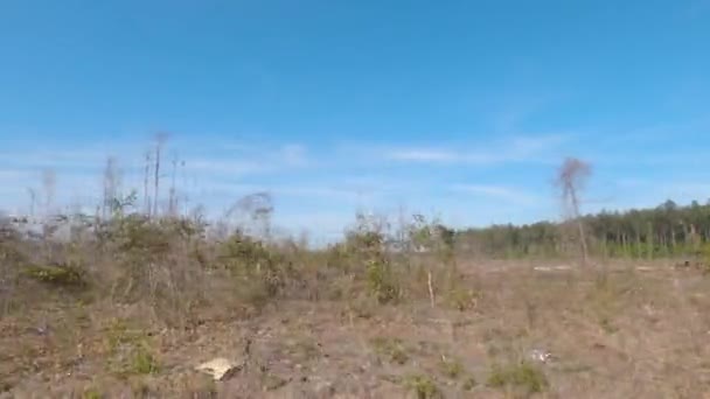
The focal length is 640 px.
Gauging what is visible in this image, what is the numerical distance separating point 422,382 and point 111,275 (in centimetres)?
563

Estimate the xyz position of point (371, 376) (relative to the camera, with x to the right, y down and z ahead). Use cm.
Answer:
(15, 155, 555)

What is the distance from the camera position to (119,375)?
5.27 meters

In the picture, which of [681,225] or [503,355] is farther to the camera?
[681,225]

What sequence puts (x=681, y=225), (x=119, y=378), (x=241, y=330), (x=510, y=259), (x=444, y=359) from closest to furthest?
(x=119, y=378)
(x=444, y=359)
(x=241, y=330)
(x=510, y=259)
(x=681, y=225)

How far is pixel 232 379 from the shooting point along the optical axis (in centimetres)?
530

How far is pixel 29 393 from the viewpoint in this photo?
4.87 meters

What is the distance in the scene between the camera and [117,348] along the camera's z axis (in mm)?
6332

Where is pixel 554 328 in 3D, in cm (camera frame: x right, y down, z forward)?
(240, 155, 766)

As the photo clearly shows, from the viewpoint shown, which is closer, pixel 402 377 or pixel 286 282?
pixel 402 377

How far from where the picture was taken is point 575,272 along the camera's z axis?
1220 cm

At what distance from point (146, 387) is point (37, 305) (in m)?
4.03

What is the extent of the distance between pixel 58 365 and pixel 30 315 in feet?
7.30

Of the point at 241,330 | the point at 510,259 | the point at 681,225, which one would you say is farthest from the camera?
the point at 681,225

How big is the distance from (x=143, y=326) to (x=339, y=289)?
3.28 metres

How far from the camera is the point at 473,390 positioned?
16.9 ft

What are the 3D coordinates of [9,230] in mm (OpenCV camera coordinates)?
(-4777, 428, 8805)

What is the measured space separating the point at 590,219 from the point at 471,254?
29.9 ft

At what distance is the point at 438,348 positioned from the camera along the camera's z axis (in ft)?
22.0

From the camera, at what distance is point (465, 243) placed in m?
12.2

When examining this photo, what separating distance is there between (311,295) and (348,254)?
921mm

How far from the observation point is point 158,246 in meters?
9.25
